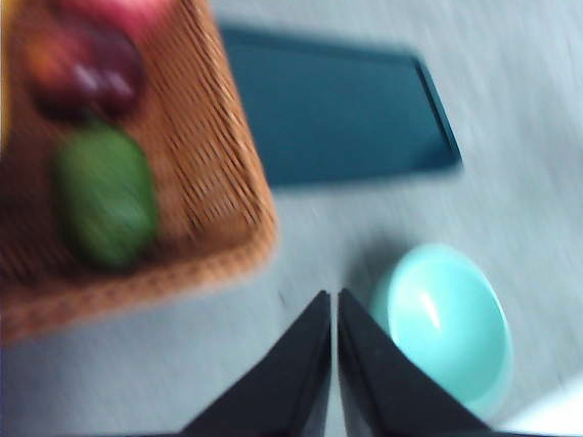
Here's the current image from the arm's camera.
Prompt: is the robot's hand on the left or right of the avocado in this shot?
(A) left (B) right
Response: B

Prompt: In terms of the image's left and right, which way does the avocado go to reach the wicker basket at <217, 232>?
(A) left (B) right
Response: B

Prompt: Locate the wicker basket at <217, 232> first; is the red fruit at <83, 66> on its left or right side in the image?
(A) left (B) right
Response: A

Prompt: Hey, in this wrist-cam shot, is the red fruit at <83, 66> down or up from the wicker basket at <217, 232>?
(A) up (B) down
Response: A

